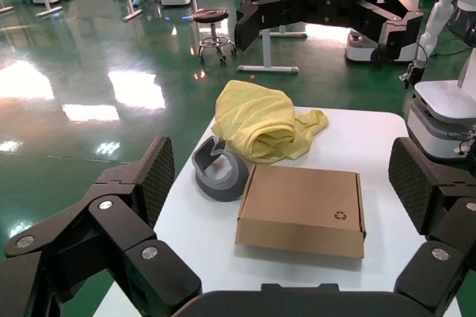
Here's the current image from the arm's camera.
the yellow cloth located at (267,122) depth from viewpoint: 93 centimeters
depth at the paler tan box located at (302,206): 68 centimeters
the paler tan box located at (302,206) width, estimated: 23 centimeters
